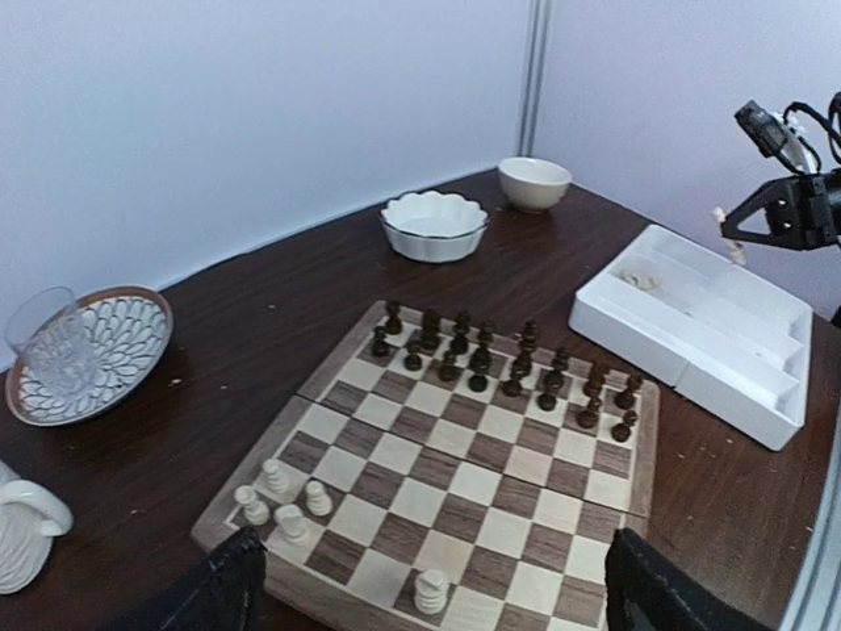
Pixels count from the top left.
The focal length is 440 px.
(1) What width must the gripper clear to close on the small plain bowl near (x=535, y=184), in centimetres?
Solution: 9.8 centimetres
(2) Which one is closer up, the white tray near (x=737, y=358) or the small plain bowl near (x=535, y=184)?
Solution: The white tray
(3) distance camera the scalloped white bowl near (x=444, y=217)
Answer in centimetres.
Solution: 61.7 centimetres
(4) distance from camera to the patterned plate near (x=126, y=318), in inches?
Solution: 16.8 inches
